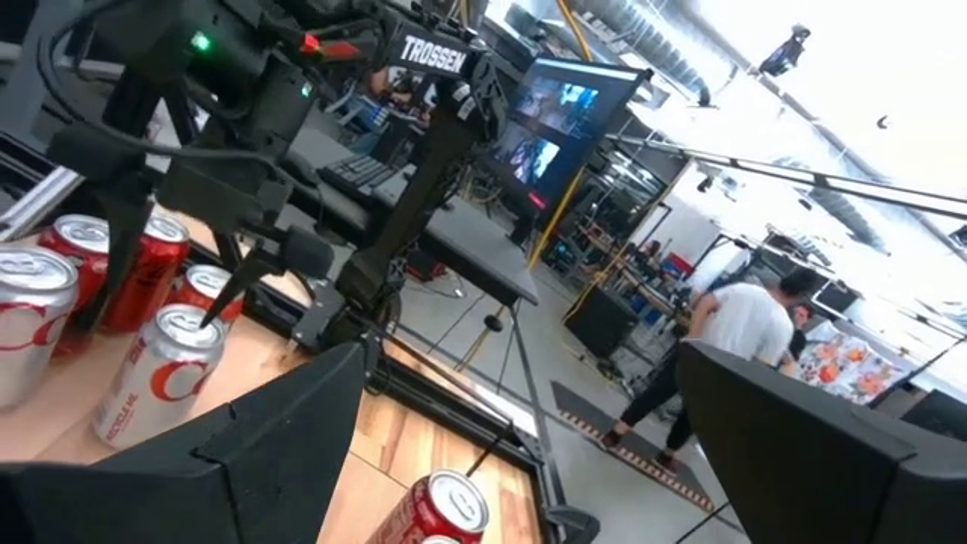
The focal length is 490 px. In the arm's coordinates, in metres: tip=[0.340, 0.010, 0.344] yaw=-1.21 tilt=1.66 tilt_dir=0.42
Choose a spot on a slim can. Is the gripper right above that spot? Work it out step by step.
Slim can: at (38, 274)
Spot straight below the gripper: below the image
Gap right in the image ≈ -0.246 m
Gap up in the image ≈ 0.241 m
Image right, in the arm's axes = (cos(yaw), sin(yaw)) = (cos(-1.21), sin(-1.21)) = (0.353, -0.936)
Image up, in the arm's axes = (-sin(yaw), cos(yaw)) = (0.936, 0.353)
Move = gap right * image right + gap up * image up = -0.246 * (0.353, -0.936) + 0.241 * (0.936, 0.353) = (0.139, 0.315) m
New position = tip + move = (0.340, 0.010) + (0.139, 0.315) = (0.479, 0.325) m
Length of the move = sqrt(0.139^2 + 0.315^2) = 0.344 m
Lined up (within 0.02 m)? 0.344 >= 0.02, so no
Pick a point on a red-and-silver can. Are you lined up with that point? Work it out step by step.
Red-and-silver can: at (176, 349)
Spot straight below the gripper: below the image
Gap right in the image ≈ -0.140 m
Gap up in the image ≈ 0.255 m
Image right, in the arm's axes = (cos(yaw), sin(yaw)) = (cos(-1.21), sin(-1.21)) = (0.353, -0.936)
Image up, in the arm's axes = (-sin(yaw), cos(yaw)) = (0.936, 0.353)
Move = gap right * image right + gap up * image up = -0.140 * (0.353, -0.936) + 0.255 * (0.936, 0.353) = (0.189, 0.221) m
New position = tip + move = (0.340, 0.010) + (0.189, 0.221) = (0.529, 0.231) m
Length of the move = sqrt(0.189^2 + 0.221^2) = 0.291 m
Lined up (within 0.02 m)? 0.291 >= 0.02, so no
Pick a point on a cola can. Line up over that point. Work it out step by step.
Cola can: at (197, 289)
Spot straight below the gripper: below the image
Gap right in the image ≈ -0.175 m
Gap up in the image ≈ 0.332 m
Image right, in the arm's axes = (cos(yaw), sin(yaw)) = (cos(-1.21), sin(-1.21)) = (0.353, -0.936)
Image up, in the arm's axes = (-sin(yaw), cos(yaw)) = (0.936, 0.353)
Move = gap right * image right + gap up * image up = -0.175 * (0.353, -0.936) + 0.332 * (0.936, 0.353) = (0.249, 0.281) m
New position = tip + move = (0.340, 0.010) + (0.249, 0.281) = (0.589, 0.291) m
Length of the move = sqrt(0.249^2 + 0.281^2) = 0.375 m
Already lined up (within 0.02 m)? 0.375 >= 0.02, so no
